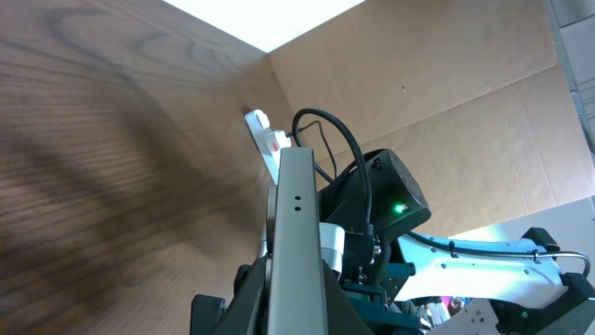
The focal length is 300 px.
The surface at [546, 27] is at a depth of 85.5cm.
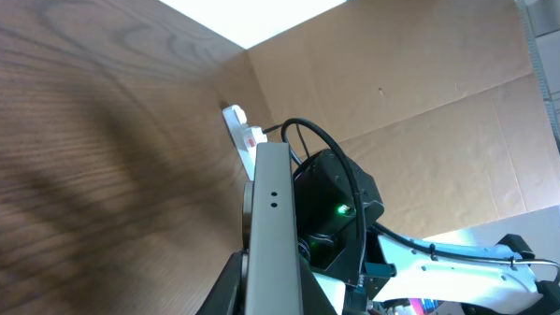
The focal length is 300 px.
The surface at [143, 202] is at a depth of 32.7cm.
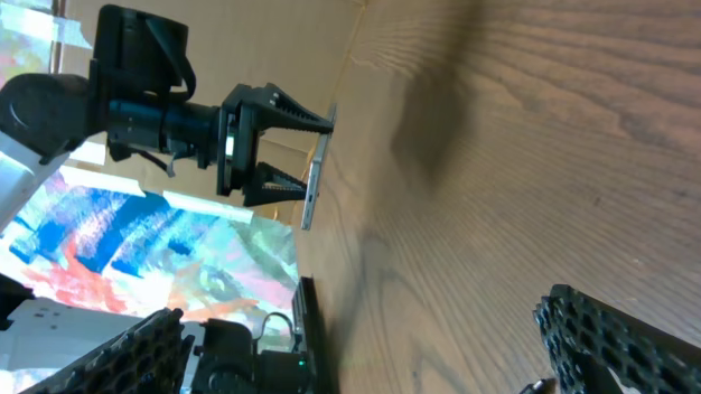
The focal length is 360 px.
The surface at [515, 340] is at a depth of 22.3cm.
